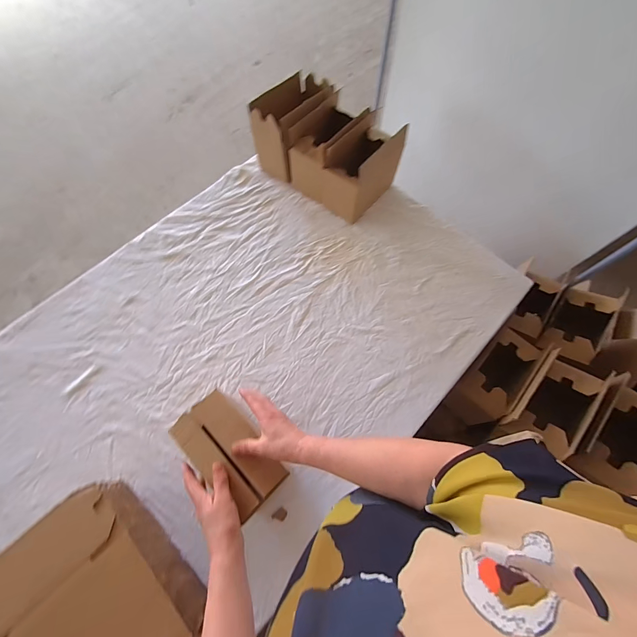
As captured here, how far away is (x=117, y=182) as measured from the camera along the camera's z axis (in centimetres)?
178.9

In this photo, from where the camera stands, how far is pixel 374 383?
2.328 ft

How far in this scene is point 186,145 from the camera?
6.169ft

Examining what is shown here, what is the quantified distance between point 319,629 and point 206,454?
0.316m

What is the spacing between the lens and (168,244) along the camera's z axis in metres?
0.839

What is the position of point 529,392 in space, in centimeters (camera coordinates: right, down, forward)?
(46.7, 16.3, 70.7)

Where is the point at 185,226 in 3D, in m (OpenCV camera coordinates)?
(-0.358, -0.246, 0.858)

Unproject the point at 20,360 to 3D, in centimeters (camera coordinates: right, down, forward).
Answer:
(-66.1, 9.2, 71.0)

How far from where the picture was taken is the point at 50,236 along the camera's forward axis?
1.664 metres

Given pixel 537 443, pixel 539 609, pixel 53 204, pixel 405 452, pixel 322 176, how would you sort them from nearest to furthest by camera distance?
pixel 539 609
pixel 537 443
pixel 405 452
pixel 322 176
pixel 53 204

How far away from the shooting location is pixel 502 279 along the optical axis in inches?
31.66

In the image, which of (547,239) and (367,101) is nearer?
(547,239)

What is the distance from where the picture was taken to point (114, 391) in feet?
2.292

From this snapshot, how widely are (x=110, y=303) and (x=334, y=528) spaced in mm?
718

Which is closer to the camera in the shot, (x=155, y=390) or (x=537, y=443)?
(x=537, y=443)

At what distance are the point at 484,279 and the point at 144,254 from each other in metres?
0.871

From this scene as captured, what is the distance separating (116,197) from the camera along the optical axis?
5.797 feet

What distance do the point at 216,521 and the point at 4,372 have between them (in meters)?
0.630

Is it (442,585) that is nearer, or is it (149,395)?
(442,585)

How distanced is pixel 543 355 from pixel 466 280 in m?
0.255

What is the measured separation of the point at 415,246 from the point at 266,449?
0.629 m

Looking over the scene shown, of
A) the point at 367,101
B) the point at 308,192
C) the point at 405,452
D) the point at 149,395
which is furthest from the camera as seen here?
the point at 367,101

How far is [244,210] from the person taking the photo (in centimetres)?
89.1
